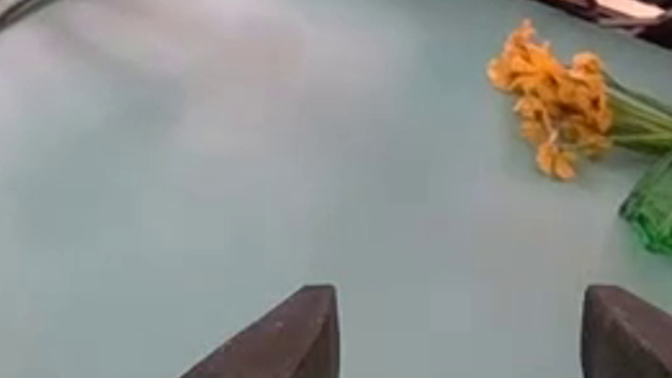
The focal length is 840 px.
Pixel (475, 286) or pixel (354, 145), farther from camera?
pixel (354, 145)
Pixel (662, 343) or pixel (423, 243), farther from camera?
pixel (423, 243)
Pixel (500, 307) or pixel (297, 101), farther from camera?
pixel (297, 101)
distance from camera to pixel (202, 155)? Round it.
0.44 m
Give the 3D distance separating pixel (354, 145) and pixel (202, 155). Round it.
0.09 m
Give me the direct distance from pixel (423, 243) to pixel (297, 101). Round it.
0.13 m
